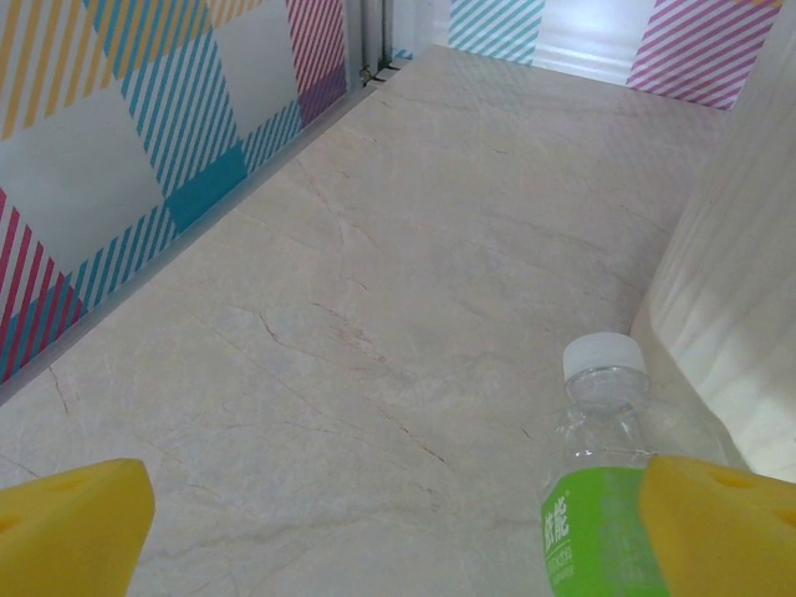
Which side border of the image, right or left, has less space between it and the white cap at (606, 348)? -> right
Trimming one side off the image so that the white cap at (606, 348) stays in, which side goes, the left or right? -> left
